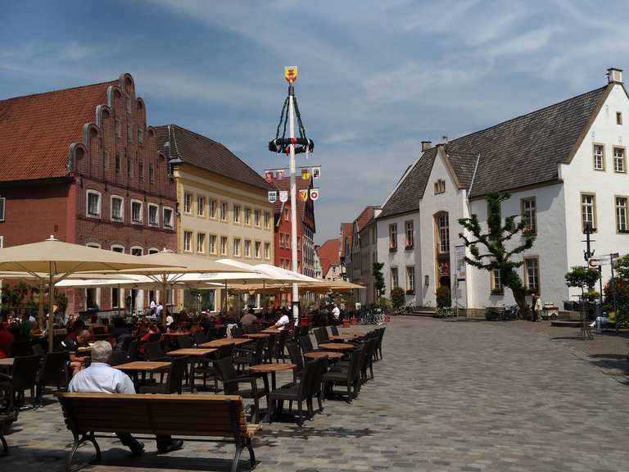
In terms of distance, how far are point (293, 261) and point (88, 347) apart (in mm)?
16990

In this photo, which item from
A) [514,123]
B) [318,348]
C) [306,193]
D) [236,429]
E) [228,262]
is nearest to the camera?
[236,429]

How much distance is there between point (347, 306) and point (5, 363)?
37.0m

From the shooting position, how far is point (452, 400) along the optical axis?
1085 centimetres

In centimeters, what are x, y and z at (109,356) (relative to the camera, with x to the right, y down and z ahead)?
(-210, 123, 699)

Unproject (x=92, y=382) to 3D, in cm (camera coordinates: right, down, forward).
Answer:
(-223, 147, 685)

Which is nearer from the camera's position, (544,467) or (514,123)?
(544,467)

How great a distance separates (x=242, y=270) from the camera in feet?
54.6

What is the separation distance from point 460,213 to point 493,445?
3936 cm

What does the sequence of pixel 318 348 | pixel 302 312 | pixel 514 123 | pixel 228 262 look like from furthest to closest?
pixel 514 123
pixel 302 312
pixel 228 262
pixel 318 348

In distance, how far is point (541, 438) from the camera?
7965 millimetres

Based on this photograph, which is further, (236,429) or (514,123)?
(514,123)

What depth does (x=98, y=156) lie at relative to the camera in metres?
36.3

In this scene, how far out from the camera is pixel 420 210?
50.4 metres

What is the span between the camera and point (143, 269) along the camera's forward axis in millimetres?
14273

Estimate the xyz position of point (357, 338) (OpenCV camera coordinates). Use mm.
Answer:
(1052, 2515, 16719)

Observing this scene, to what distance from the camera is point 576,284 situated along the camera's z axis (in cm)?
3139

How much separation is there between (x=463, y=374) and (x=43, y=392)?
27.1 ft

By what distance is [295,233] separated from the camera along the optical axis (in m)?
31.3

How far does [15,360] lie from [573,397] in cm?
857

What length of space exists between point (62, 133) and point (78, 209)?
5.03 m

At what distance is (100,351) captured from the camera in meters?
6.89

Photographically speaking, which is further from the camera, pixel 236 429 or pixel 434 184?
pixel 434 184
